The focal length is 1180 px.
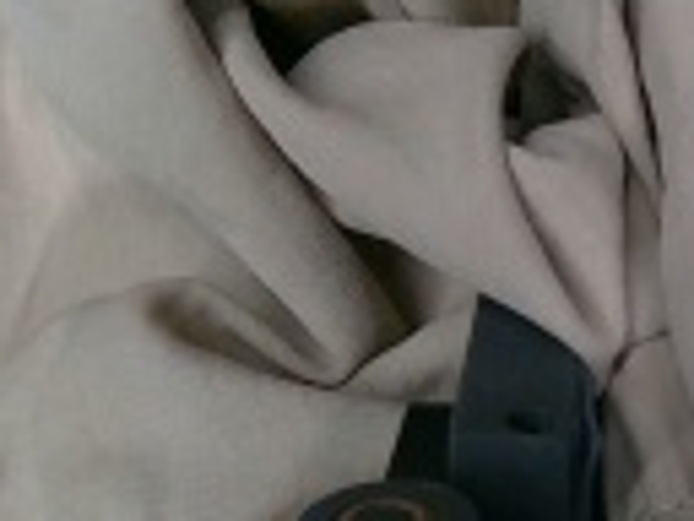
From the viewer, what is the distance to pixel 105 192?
5.62 inches

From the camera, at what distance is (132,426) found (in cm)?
11.8

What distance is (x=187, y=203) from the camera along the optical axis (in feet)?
0.402

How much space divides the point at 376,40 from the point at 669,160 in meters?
0.035

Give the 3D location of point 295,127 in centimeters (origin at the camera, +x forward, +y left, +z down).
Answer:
(11.0, 0.4, -1.2)

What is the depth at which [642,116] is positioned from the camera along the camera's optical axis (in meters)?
0.094

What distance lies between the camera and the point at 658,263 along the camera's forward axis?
9.3cm

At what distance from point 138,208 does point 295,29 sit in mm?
27

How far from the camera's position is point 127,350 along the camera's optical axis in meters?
0.121

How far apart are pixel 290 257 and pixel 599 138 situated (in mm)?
35

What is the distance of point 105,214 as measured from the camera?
0.143m

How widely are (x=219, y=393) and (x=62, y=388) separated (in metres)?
0.018

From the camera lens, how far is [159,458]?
116mm

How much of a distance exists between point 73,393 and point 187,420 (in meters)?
0.014

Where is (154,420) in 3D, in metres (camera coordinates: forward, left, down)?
(0.117, 0.017, 0.015)

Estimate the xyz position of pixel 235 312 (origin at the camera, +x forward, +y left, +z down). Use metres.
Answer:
(0.127, 0.011, 0.005)

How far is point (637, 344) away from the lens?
93mm

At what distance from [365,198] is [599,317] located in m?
0.024
